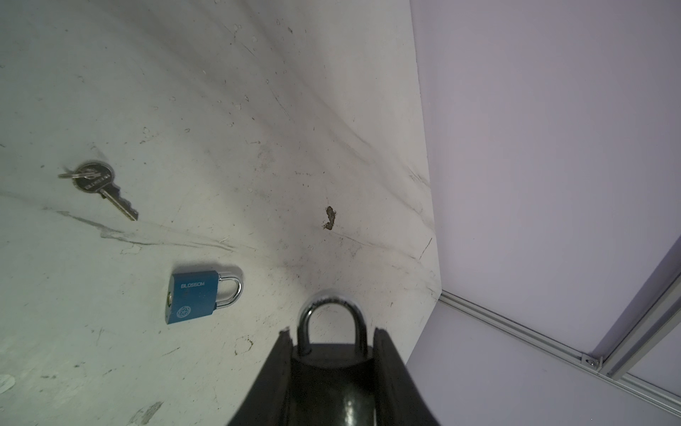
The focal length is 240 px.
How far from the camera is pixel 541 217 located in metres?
0.453

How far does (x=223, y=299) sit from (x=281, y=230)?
0.085 meters

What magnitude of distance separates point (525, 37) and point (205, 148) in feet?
1.358

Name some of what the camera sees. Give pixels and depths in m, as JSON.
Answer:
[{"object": "black padlock", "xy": [332, 365], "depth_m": 0.085}]

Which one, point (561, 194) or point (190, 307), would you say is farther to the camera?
point (561, 194)

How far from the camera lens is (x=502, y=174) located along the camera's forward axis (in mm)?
447

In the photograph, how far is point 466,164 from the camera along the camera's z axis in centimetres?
47.8

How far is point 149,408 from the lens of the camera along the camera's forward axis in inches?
8.11

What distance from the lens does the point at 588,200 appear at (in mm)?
387

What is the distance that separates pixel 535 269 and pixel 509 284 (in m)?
0.096

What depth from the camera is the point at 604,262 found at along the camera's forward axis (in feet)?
1.421

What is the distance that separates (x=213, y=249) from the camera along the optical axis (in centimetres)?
21.8

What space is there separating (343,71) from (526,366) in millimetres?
826

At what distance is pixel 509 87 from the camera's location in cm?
35.9

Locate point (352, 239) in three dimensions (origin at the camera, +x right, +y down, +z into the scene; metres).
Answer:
(0.027, 0.043, 0.369)

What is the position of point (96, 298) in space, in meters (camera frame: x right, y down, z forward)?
(-0.165, 0.058, 0.166)

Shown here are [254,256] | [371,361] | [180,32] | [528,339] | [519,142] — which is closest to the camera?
[371,361]

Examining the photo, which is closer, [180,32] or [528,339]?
[180,32]
